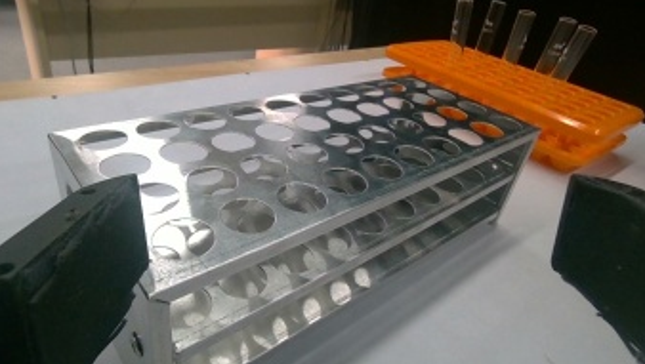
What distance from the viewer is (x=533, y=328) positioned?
0.217m

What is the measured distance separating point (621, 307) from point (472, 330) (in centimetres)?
13.9

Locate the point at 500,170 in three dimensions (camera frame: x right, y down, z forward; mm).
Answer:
(108, -7, 257)

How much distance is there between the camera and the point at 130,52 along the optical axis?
1.473m

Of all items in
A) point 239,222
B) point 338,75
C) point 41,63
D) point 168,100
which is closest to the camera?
point 239,222

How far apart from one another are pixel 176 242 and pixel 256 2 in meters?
1.727

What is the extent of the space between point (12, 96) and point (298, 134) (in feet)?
1.130

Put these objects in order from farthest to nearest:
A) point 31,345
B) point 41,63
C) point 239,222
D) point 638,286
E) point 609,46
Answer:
point 41,63, point 609,46, point 239,222, point 638,286, point 31,345

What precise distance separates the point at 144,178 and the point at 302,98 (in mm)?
120

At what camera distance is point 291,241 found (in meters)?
0.139

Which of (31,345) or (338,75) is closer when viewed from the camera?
(31,345)

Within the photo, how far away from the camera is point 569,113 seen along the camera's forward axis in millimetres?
379

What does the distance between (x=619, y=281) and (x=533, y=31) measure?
129.0 cm

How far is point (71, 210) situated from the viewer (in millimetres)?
69

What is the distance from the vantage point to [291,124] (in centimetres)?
20.6

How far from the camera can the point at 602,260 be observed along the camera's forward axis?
3.33 inches

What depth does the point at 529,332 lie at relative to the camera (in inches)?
8.43

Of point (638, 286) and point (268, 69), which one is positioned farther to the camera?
point (268, 69)

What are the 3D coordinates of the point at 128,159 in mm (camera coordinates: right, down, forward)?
(-76, -9, 158)

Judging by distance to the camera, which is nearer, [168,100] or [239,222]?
[239,222]

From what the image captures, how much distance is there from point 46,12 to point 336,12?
3.681 ft

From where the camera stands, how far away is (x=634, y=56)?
100.1 centimetres

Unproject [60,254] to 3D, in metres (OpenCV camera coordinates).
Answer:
(-0.039, 0.011, 0.060)
